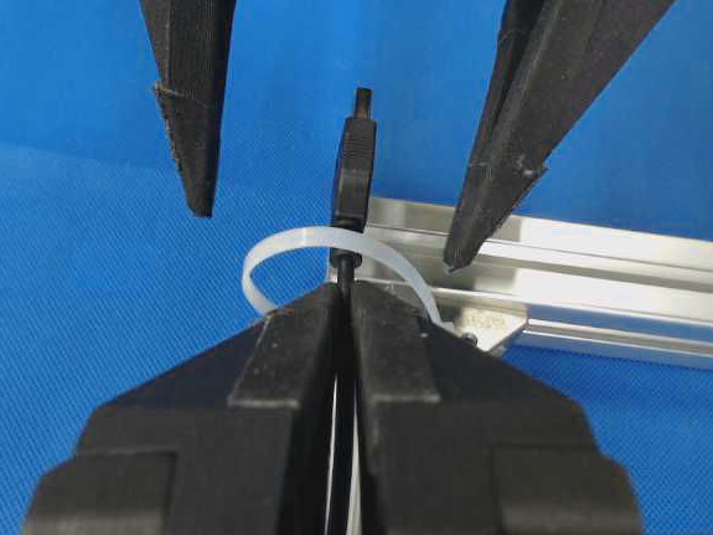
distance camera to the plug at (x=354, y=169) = 0.165 m.
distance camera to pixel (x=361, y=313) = 0.128 m.
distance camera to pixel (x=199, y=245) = 0.247 m.
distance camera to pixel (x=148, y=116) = 0.269 m.
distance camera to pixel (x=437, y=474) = 0.079 m.
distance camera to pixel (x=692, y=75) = 0.299 m.
